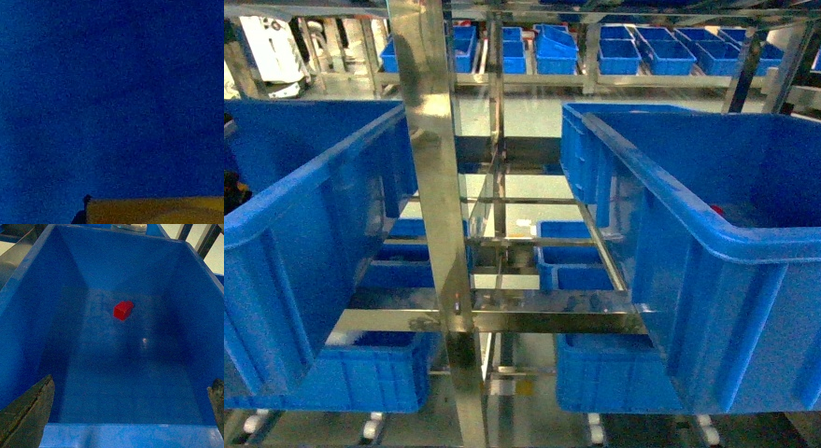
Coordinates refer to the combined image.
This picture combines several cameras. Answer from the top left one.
What's the distance to the point at (197, 64) from the camera position?
A) 10 cm
B) 19 cm

B) 19 cm

What's the distance to the point at (36, 67) from the camera position?
A) 15 cm
B) 20 cm

B) 20 cm

What's the distance to the point at (46, 115) from the camera position?
A) 28 cm
B) 19 cm
C) 42 cm

B) 19 cm

What's the distance to the point at (37, 92) from the camera position?
A) 36 cm
B) 20 cm

B) 20 cm

What's the distance to the point at (160, 118) from the camera position?
A) 4 cm
B) 18 cm
C) 9 cm
D) 2 cm

B) 18 cm

What's the distance to the point at (115, 11) from the camera position?
A) 12 cm
B) 21 cm

B) 21 cm

